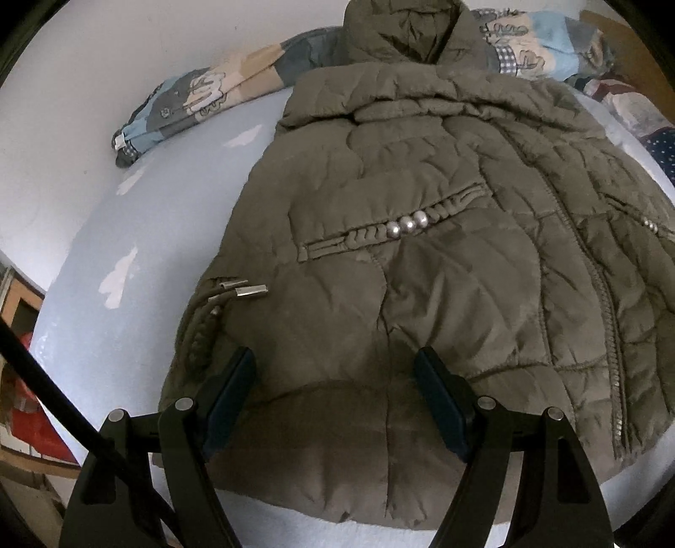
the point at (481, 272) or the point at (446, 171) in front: The point at (481, 272)
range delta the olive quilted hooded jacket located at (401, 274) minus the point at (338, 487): 5 cm
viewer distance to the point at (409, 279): 13 cm
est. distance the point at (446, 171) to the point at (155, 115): 82 cm
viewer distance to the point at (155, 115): 51 cm
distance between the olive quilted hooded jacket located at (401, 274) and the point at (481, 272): 4 cm
